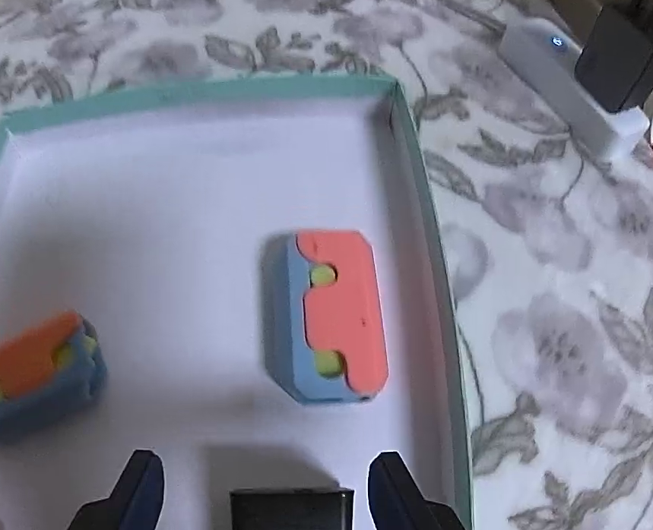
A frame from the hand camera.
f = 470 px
From the look of it, the point at (478, 215) is 235 millimetres from the camera.
Between the point at (455, 250) and the point at (263, 479), the one more in the foreground is the point at (263, 479).
Along the camera's viewing axis, the point at (434, 91) is 280 millimetres out.
